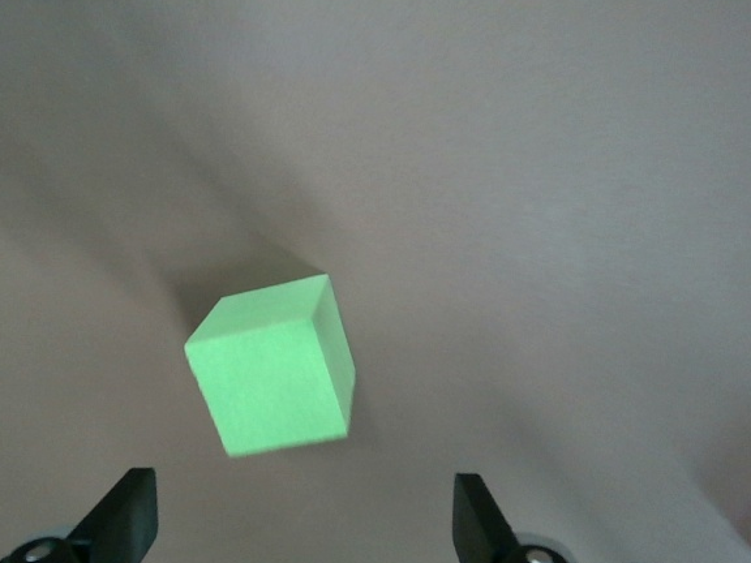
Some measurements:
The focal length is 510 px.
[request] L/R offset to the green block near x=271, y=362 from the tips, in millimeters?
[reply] Best guess: 16 mm to the left.
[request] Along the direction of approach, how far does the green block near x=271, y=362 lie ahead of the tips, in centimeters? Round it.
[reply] 4 cm.
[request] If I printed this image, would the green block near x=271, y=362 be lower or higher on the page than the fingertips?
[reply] The green block near x=271, y=362 is higher in the image.
